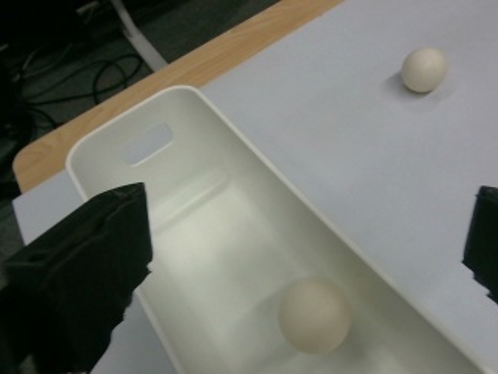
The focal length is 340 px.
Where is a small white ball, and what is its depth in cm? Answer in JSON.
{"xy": [424, 64], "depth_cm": 30.3}
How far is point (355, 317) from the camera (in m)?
0.22
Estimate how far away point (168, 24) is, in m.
1.67
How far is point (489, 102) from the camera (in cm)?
31.1
